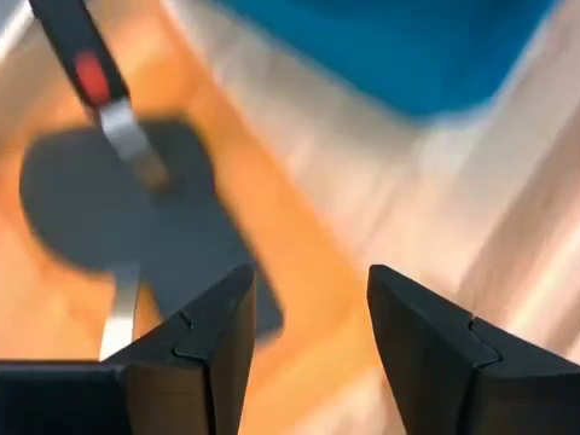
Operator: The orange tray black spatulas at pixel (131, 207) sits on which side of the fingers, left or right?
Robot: left
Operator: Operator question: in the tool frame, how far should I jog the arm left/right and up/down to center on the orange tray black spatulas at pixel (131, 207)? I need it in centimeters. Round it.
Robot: left 12 cm / down 4 cm
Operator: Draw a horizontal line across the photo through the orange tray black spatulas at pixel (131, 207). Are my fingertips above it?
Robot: no
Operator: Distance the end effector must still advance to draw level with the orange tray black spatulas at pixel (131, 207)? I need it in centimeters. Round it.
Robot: 18 cm
